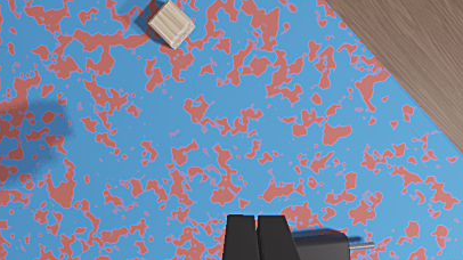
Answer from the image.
**I need to know whether the cube is less than 10 in from the hand's fingertips. Write 1 for yes and 0 for no.**
1

**How far the fingers are from the point at x=285, y=7 in inches? Just the number.**
7.9

**need to line the fingers up with the point at x=7, y=143, which way, left or right?**
left

